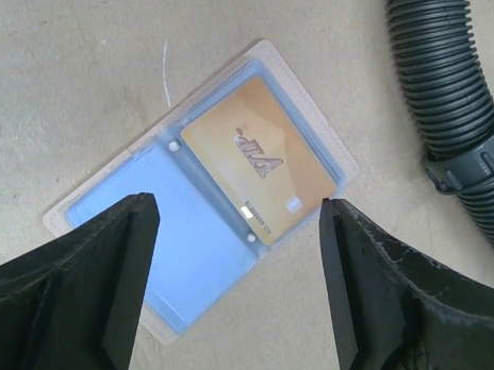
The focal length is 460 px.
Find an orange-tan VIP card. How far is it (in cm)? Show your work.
Pixel: (243, 138)
Endpoints: (218, 103), (303, 215)
Size in pixels = sqrt((303 - 218)^2 + (215 - 103)^2) = 141 px
Physical size: about 8.5 cm
Depth = focal length * physical size / size in pixels = 460 * 8.5 / 141 = 27.7 cm
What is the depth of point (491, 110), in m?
0.275
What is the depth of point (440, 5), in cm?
26.6
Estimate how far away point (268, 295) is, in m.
0.291
